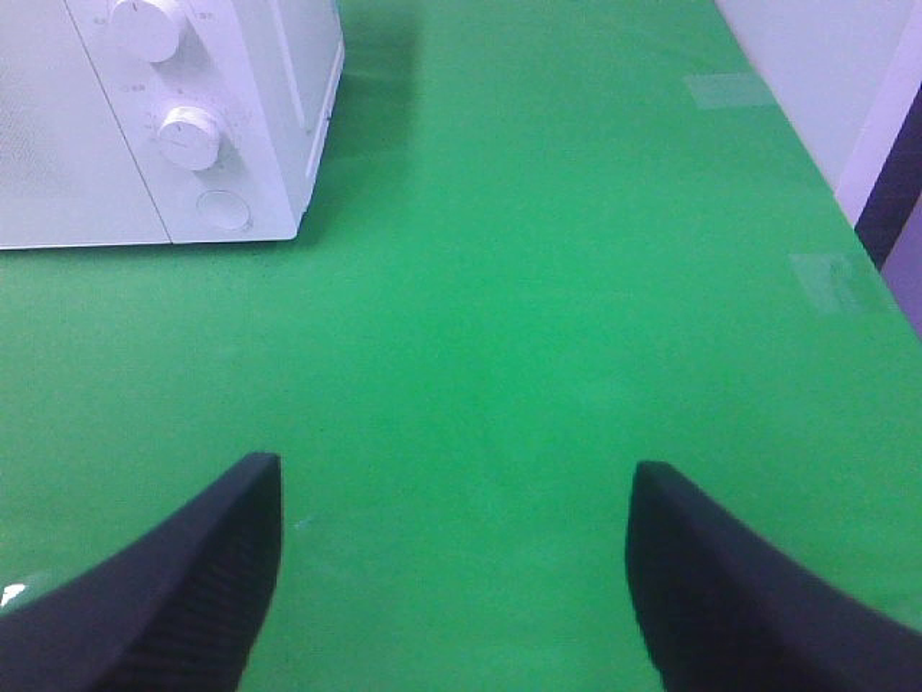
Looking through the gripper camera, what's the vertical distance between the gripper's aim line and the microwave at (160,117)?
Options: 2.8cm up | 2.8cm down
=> 2.8cm up
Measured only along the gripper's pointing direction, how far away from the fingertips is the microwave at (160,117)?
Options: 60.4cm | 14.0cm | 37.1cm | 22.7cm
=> 37.1cm
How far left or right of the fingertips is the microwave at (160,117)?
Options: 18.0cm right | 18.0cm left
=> 18.0cm left
